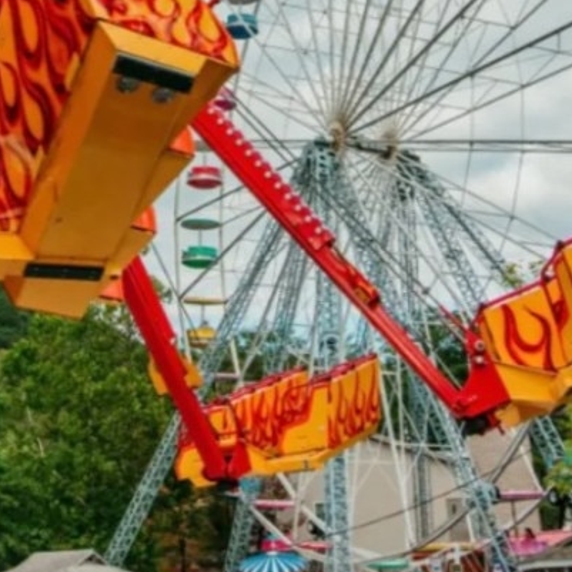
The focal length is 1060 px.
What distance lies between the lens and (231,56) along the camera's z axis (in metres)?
3.73

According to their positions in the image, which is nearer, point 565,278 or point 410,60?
point 565,278

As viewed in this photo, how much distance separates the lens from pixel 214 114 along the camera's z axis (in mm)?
6954

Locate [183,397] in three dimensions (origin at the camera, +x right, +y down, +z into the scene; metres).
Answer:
(-0.83, 0.89, 8.58)

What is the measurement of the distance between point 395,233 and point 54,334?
18.5 m

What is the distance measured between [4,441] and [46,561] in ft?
45.1

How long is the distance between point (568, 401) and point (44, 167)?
4427 millimetres

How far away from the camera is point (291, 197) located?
7429 mm

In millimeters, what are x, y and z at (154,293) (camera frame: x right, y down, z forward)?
(-973, 53, 7844)

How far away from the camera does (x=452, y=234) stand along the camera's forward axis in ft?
63.5

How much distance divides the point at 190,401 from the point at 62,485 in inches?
952

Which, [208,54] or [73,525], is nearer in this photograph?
[208,54]

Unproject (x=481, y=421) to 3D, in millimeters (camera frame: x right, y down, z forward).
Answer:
(1302, 901, 7355)

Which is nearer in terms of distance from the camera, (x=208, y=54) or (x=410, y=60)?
(x=208, y=54)

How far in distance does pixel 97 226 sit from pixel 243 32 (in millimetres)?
18559

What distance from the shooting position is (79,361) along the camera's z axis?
3363cm

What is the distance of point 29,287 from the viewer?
4142 mm

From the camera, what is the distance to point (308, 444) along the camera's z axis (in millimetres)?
9963

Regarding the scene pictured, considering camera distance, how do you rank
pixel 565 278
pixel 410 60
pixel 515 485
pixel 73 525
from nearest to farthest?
1. pixel 565 278
2. pixel 410 60
3. pixel 73 525
4. pixel 515 485

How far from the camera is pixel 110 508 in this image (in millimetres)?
32304

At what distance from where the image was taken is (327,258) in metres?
7.62

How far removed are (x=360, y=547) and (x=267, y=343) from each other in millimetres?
19906

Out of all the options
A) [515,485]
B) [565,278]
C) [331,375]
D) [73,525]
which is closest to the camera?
[565,278]
